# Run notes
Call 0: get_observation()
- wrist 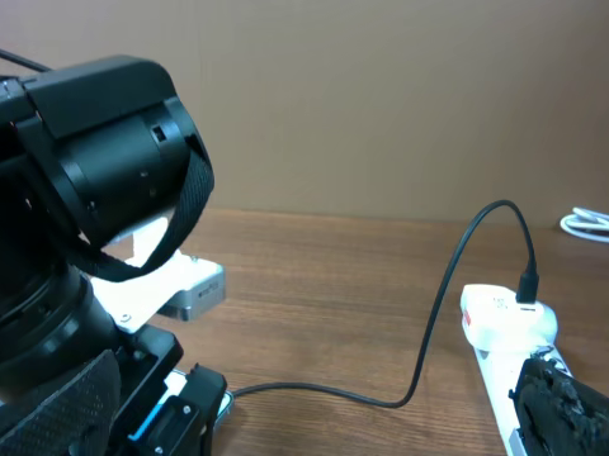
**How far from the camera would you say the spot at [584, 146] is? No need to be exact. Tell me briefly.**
About 22 in from the camera.

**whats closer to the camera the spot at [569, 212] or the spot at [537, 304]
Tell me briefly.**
It's the spot at [537, 304].

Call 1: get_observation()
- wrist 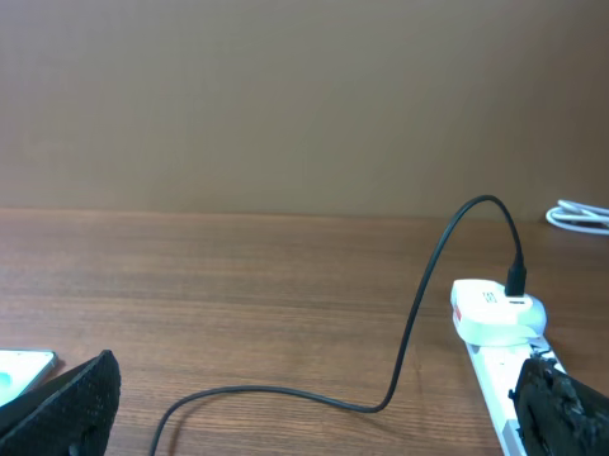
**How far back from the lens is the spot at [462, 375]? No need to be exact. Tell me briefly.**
About 13 in from the camera.

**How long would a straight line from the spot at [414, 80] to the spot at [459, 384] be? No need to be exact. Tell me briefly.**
Looks like 15 in.

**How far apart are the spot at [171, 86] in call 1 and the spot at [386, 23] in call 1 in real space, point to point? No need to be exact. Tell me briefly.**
Best guess: 12 in.

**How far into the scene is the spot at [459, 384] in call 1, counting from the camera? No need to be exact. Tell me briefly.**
I'd estimate 13 in.

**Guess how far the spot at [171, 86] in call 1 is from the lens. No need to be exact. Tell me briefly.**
Looks like 23 in.

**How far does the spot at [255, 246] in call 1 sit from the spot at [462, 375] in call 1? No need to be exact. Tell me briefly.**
It comes to 12 in.

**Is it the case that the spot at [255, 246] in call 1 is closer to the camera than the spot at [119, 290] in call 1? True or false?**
False.

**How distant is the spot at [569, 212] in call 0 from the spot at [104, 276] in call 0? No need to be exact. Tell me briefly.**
About 25 in apart.

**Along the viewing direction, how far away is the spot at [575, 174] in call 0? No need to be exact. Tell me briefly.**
I'd say 22 in.

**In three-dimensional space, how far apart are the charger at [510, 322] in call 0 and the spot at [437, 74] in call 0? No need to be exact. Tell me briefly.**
Looks like 14 in.

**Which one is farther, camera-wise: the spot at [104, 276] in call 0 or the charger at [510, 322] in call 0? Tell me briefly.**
Farther: the charger at [510, 322] in call 0

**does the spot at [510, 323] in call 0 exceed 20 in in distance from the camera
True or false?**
False.

